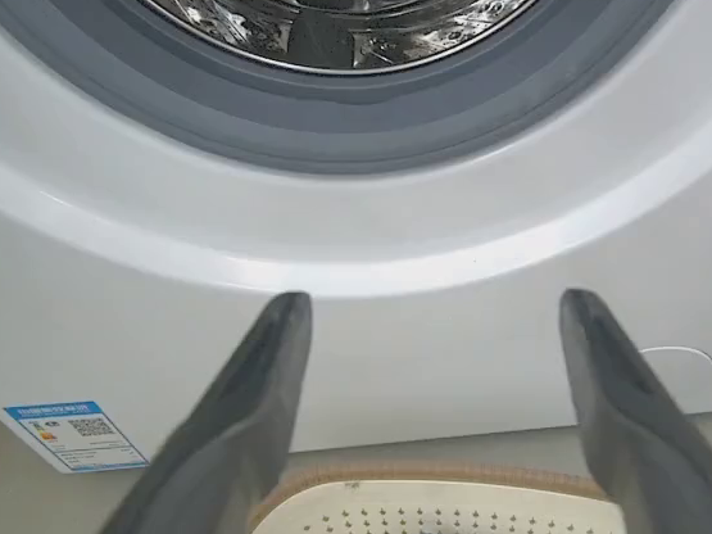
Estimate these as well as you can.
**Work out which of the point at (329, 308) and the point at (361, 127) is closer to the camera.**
The point at (361, 127)

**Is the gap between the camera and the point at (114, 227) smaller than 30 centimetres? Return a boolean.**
False

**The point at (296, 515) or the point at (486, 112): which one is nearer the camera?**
The point at (486, 112)

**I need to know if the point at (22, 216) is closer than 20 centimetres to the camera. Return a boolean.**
False

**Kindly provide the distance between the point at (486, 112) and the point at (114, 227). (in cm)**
22.0 centimetres

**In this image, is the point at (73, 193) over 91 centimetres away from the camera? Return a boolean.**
False

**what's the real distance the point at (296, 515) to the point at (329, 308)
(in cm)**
13.7 centimetres

